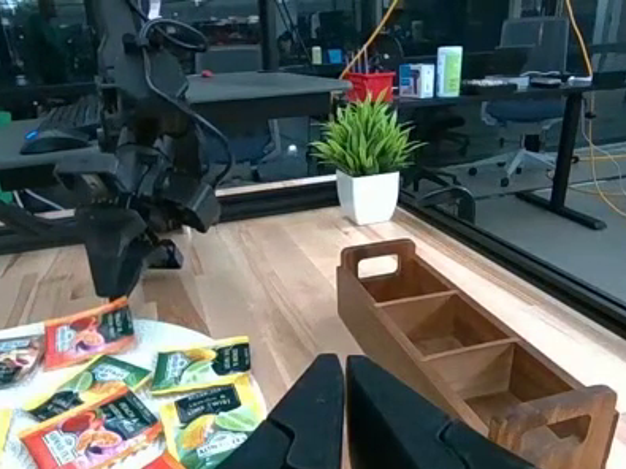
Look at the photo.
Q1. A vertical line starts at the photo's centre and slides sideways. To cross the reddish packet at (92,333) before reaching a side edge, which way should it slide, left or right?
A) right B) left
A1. B

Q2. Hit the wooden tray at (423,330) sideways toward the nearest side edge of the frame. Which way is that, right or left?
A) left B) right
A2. B

